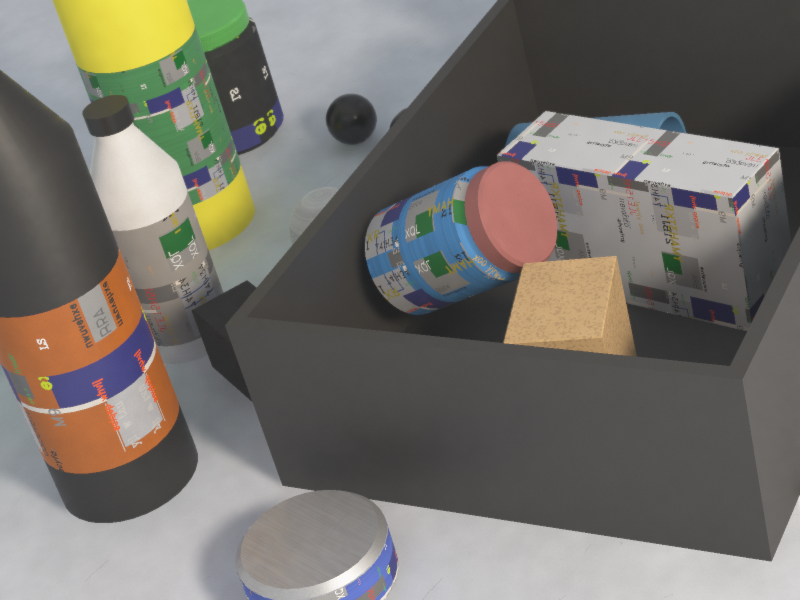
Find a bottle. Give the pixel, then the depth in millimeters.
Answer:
(152, 227), 1131 millimeters

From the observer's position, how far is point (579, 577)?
934mm

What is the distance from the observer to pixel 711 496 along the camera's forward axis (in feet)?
2.96

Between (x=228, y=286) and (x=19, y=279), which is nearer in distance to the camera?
(x=19, y=279)

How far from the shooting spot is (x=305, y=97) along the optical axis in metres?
1.47

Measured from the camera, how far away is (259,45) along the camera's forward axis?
1.39 metres

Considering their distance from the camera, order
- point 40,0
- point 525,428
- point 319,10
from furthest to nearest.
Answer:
point 40,0, point 319,10, point 525,428

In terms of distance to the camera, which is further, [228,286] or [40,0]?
[40,0]

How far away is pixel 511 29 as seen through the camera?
125.6cm

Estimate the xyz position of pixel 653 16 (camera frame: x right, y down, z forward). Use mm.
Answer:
(173, -194, 1212)

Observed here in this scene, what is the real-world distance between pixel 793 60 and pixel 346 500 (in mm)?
450

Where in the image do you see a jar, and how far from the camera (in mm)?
[460,237], 1025 mm

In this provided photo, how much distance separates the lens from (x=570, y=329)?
3.155ft

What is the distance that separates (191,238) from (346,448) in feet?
0.72

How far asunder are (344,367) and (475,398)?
0.08 m

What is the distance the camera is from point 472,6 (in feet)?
5.05

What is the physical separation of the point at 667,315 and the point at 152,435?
1.065ft

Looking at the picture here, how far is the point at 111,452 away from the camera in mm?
1036

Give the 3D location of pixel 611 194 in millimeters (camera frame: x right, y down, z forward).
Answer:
(128, -64, 1071)
